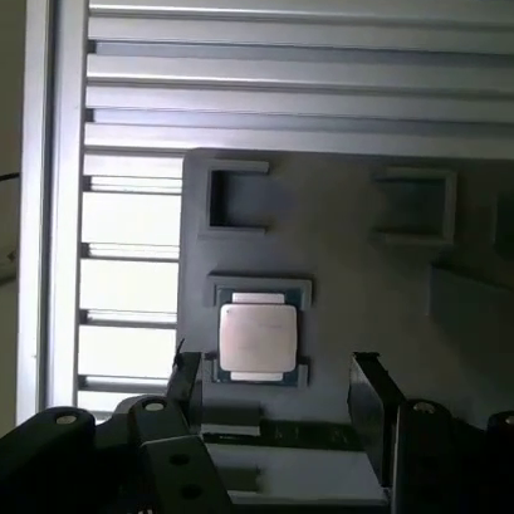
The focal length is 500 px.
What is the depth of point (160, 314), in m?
0.293
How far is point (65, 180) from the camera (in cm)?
29.1
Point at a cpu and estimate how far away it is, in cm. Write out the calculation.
Position in the image: (257, 339)
Edges: (257, 293), (257, 382)
Span in pixels = 382 - 293 = 89 px
Real span ≈ 5.0 cm
Distance from the camera = focal length * real span / span in pixels = 500 * 5.0 / 89 = 28.1 cm
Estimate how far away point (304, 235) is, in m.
0.283
